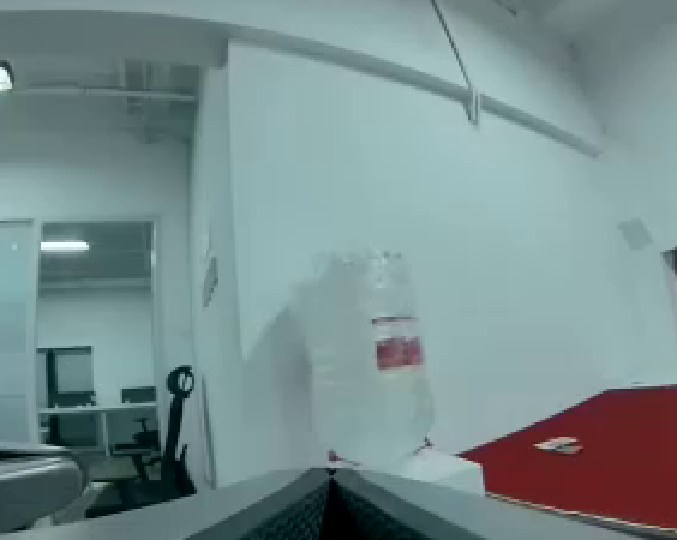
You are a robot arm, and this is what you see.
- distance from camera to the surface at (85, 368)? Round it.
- 2.2 m
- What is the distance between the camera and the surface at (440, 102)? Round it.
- 1.4 m
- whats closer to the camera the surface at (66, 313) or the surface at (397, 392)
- The surface at (397, 392)
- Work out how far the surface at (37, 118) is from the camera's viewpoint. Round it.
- 2.1 m
